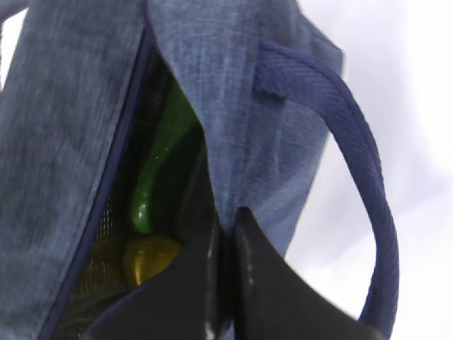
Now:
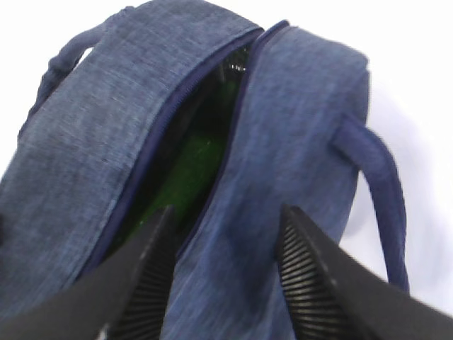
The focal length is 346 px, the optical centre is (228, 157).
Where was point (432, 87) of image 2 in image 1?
[423, 26]
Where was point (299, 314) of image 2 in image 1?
on the gripper
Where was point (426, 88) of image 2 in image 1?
[416, 27]
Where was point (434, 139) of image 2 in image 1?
[417, 83]
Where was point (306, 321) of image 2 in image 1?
on the gripper
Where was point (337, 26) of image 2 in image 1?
out of view
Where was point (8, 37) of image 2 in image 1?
out of view
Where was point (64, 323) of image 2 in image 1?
on the gripper
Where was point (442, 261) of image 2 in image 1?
[409, 199]
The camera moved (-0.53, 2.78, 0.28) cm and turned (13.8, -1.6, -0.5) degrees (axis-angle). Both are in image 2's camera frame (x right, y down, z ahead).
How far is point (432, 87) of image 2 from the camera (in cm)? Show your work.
Match in image 1: (423, 26)
Lens distortion: small
Without the rotation = (423, 26) rotated by (-13.8, 1.6, 0.5) degrees = (425, 115)
Parallax in y = 115 − 87 = 28 px
Pixels from centre = 115 − 157 = -42 px
Depth = (focal length × move down − pixels from centre × move ahead) ÷ parallax = (346 × 2.78 − (-42) × 0.28) ÷ 28 = (961.88 − (-11.76)) ÷ 28 = 973.64 ÷ 28 = 34.8 cm
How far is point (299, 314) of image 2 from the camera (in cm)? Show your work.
Match in image 1: it moves with the camera, so can't triangulate
Depth by eye ≈ 9.6 cm
